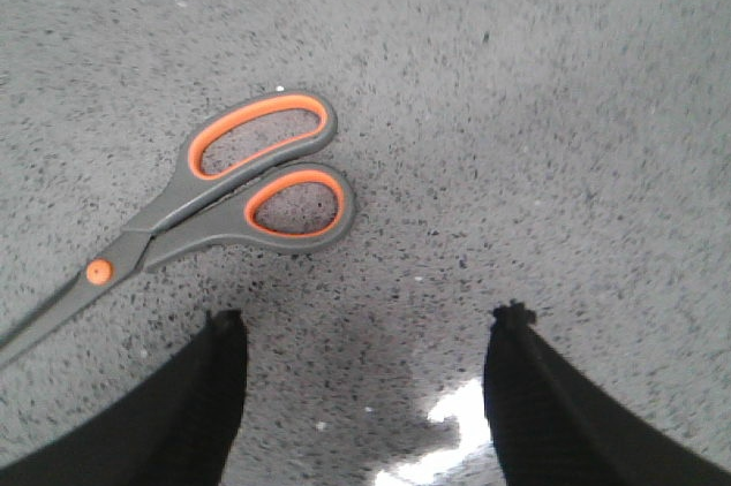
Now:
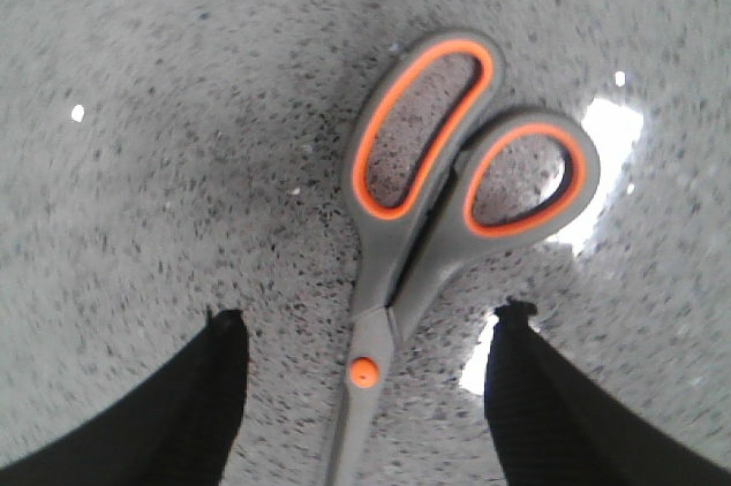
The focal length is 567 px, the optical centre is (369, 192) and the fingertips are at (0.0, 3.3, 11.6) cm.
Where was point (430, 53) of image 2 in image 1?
[295, 99]
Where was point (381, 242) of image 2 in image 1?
[181, 189]
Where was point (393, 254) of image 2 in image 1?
[183, 202]
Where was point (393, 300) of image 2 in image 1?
[158, 235]
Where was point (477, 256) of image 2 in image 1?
[238, 236]
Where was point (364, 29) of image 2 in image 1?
[269, 69]
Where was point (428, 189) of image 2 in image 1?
[236, 174]
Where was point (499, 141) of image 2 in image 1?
[300, 172]
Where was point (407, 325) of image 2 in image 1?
[153, 258]
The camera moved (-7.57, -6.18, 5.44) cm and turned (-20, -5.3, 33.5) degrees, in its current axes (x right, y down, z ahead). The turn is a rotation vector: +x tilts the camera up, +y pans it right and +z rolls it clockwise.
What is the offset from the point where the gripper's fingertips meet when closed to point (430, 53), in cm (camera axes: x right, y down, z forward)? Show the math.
Match in image 1: (295, 99)
Lens distortion: small
Corrected for the turn = (295, 99) rotated by (20, 5.3, -33.5) degrees = (237, -61)
Shift in x = 237 - 430 = -193 px
Pixels from centre = 237 - 369 = -132 px
Depth = (focal length × move right - pixels from centre × move ahead) / shift = (567 × (-7.57) - (-132) × 5.44) / (-193) = (-4292.19 - (-718.08)) / (-193) = -3574.11 / (-193) = 18.5 cm
Right of the camera = (x - centre x) × depth / focal length = (430 - 369) × 18.5 / 567 = 2.0 cm
Down from the camera = (y - centre y) × depth / focal length = (53 - 192) × 18.5 / 567 = -4.5 cm
From the fingertips = (right, down, depth) - fingertips = (2.0, -4.5, 18.5) - (0.0, 3.3, 11.6) = (2.0, -7.8, 6.9) cm
Between the fingers? no
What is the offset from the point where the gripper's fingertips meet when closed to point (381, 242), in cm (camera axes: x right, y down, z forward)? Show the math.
Match in image 1: (181, 189)
Lens distortion: small
Corrected for the turn = (181, 189) rotated by (20, 5.3, -33.5) degrees = (203, 90)
Shift in x = 203 - 381 = -178 px
Pixels from centre = 203 - 369 = -166 px
Depth = (focal length × move right - pixels from centre × move ahead) / shift = (567 × (-7.57) - (-166) × 5.44) / (-178) = (-4292.19 - (-903.04)) / (-178) = -3389.15 / (-178) = 19.0 cm
Right of the camera = (x - centre x) × depth / focal length = (381 - 369) × 19.0 / 567 = 0.4 cm
Down from the camera = (y - centre y) × depth / focal length = (242 - 192) × 19.0 / 567 = 1.7 cm
From the fingertips = (right, down, depth) - fingertips = (0.4, 1.7, 19.0) - (0.0, 3.3, 11.6) = (0.4, -1.6, 7.4) cm
Between the fingers? no
